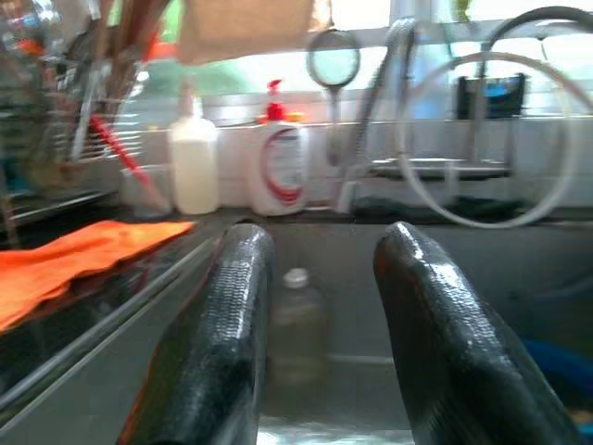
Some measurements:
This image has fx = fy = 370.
- Give the true size of the small bottle near [192, 134] along its longest axis.
- ~18.8 centimetres.
- I need the width of the small bottle near [192, 134].
- ~6.7 centimetres.
